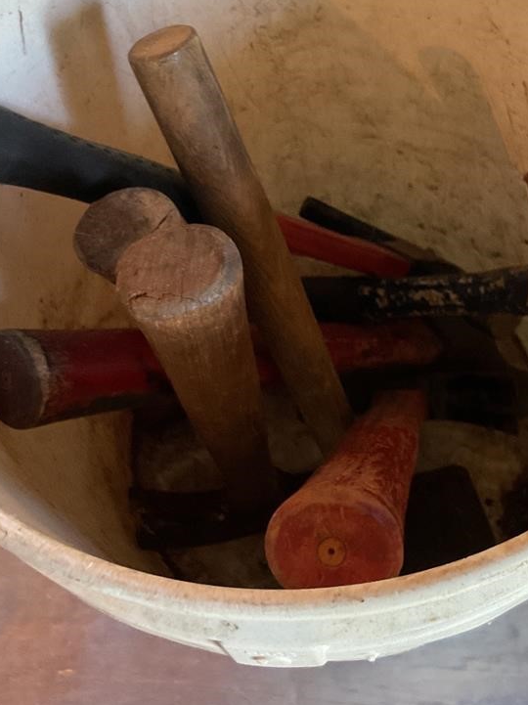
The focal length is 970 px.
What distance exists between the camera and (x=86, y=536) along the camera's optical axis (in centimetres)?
49

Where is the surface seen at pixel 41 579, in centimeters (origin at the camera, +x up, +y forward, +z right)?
(-14, 65, -14)

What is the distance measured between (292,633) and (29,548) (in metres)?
0.10

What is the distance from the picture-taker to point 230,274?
0.43m

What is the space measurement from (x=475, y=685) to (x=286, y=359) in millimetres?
228

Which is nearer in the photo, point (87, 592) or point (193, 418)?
point (87, 592)

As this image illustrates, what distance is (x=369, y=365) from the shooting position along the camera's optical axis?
671 millimetres

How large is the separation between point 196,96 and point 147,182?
0.28 ft

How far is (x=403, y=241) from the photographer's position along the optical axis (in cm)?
77

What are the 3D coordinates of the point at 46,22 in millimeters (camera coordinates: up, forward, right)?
(189, 550, -124)

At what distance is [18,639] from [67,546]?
31 centimetres

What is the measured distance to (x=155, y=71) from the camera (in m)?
0.47

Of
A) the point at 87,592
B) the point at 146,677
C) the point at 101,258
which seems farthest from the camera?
the point at 146,677

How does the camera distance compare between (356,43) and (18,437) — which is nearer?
(18,437)

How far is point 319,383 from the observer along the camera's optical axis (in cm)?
61

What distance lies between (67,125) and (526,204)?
1.02 feet

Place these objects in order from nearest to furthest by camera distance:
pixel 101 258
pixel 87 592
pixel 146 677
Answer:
pixel 87 592 → pixel 101 258 → pixel 146 677

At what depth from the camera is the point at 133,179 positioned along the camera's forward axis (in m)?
0.55

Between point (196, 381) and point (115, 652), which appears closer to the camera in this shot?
point (196, 381)

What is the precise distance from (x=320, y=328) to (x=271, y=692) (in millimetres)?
229

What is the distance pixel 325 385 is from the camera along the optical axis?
617 mm

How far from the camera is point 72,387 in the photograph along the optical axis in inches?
20.7

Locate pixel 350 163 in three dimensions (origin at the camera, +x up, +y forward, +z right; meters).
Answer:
(0.15, 0.73, 0.07)
